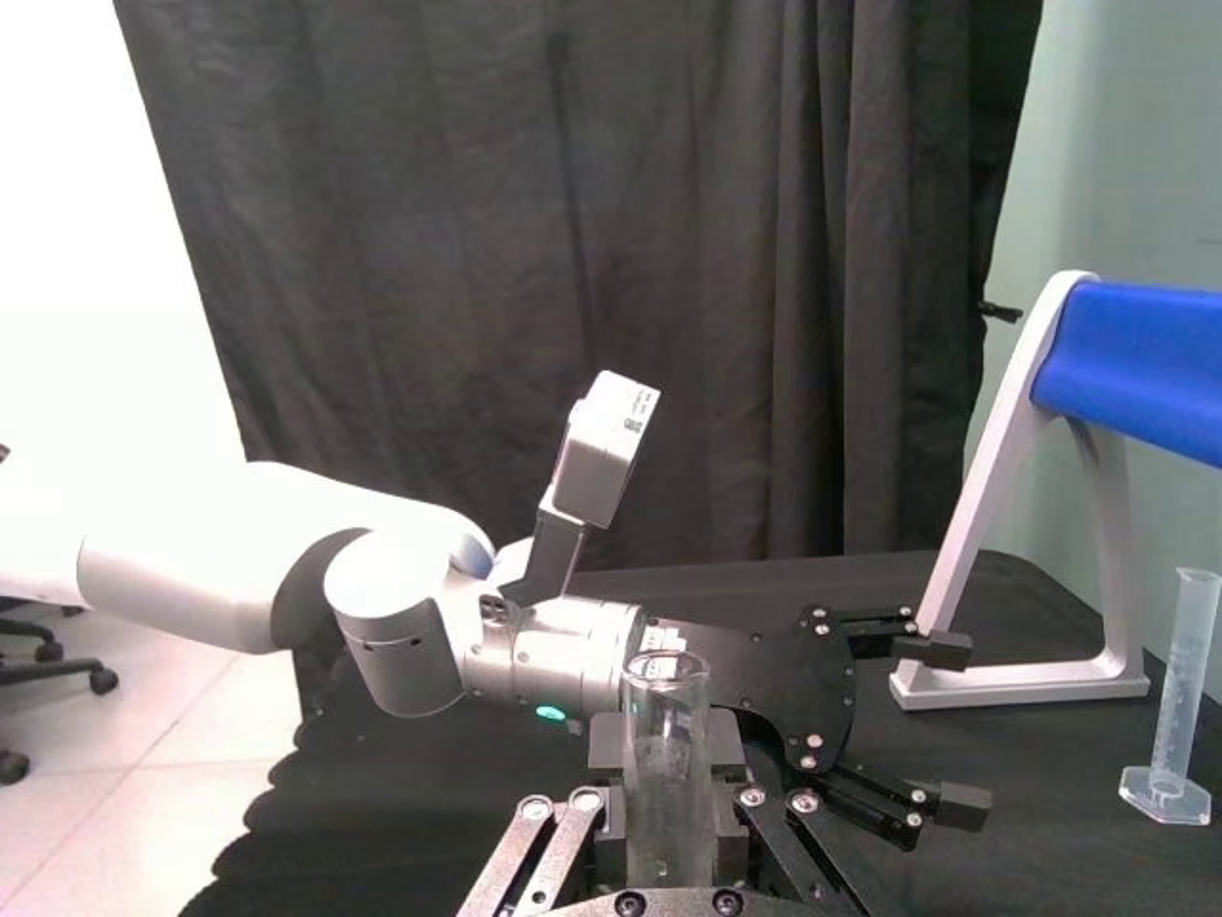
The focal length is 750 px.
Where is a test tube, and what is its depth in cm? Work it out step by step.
Location: (663, 686)
Opposite edges: (625, 769), (709, 767)
Size in the image = √((709 - 625)² + (769 - 767)²) = 84 px
Actual size ≈ 1.6 cm
Distance = focal length × actual size / size in the image = 750 × 1.6 / 84 = 14.3 cm
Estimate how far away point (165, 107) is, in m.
1.166
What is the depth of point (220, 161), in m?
1.182
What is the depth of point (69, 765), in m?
1.663
